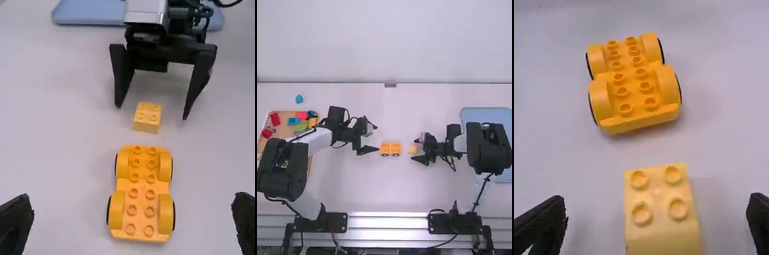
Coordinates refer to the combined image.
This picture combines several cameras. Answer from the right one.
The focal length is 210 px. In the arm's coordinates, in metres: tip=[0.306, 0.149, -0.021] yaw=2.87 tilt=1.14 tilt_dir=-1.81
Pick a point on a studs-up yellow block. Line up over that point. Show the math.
Studs-up yellow block: pixel (660, 208)
Going straight down, the gripper lands at: (657, 207)
Offset right in the picture ~ 0.002 m
Offset up in the picture ~ 0.000 m
Picture right, in the arm's axes = (cos(yaw), sin(yaw)) = (cos(2.87), sin(2.87)) = (-0.963, 0.268)
Picture up, in the arm's axes = (-sin(yaw), cos(yaw)) = (-0.268, -0.963)
Move = offset right * picture right + offset up * picture up = 0.002 * (-0.963, 0.268) + 0.000 * (-0.268, -0.963) = (-0.002, 0.001) m
Target = tip + move = (0.306, 0.149) + (-0.002, 0.001) = (0.304, 0.150) m
Length of the move = sqrt((-0.002)**2 + 0.001**2) = 0.002 m
Lined up to begin with (within 0.02 m)? 0.002 < 0.02, so yes
